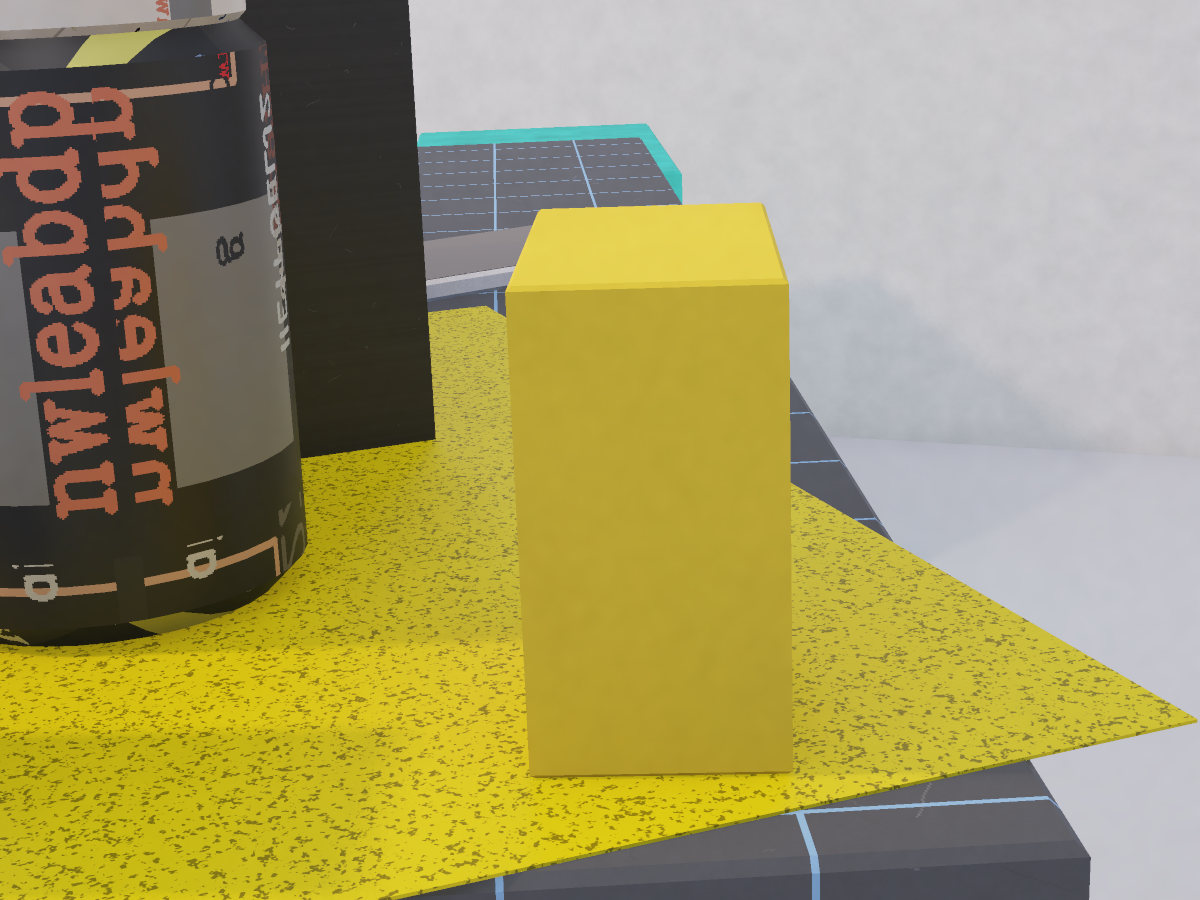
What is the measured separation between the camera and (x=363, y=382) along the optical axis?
1.675 ft

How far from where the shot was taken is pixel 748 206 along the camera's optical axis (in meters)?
0.362

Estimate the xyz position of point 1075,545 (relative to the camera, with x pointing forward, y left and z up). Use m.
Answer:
(3.129, -0.784, -0.157)

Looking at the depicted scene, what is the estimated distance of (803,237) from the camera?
146.04 inches

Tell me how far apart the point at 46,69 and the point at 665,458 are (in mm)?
140

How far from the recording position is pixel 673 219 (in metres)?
0.350

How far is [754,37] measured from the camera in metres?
3.632

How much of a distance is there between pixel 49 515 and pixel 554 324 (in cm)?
12.9

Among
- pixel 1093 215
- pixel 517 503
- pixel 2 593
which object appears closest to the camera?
pixel 517 503

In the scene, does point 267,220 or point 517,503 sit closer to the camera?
point 517,503

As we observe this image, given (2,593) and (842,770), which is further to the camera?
(2,593)

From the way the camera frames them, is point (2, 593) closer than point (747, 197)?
Yes

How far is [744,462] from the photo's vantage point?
0.301 meters

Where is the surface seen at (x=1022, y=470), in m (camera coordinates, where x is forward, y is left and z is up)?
(3.539, -0.787, -0.038)

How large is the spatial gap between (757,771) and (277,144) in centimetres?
24.1

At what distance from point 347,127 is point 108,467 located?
15.3 cm

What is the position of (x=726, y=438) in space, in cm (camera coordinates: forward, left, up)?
(30.0, -2.0, 0.2)

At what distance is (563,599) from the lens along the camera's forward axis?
1.013 feet

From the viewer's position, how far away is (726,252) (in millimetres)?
316

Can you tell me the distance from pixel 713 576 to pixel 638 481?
0.020m

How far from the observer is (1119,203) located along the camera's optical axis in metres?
3.496

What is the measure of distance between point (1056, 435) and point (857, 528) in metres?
3.319

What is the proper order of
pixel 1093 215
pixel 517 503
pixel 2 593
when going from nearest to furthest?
pixel 517 503 → pixel 2 593 → pixel 1093 215
